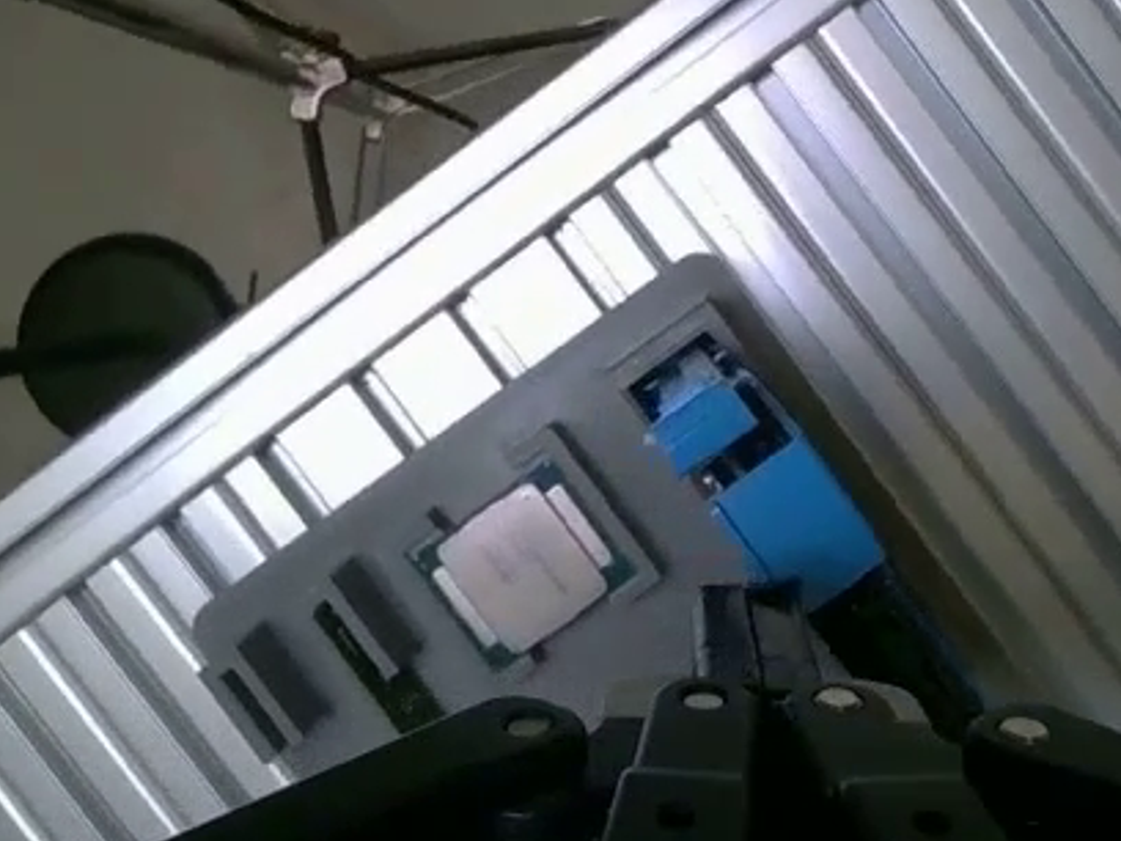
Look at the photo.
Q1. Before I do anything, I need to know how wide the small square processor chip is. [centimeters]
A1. About 4.9 cm.

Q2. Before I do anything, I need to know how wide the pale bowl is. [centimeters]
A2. I don't see the pale bowl anywhere in the frame.

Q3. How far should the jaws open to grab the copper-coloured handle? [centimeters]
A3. I don't see a copper-coloured handle.

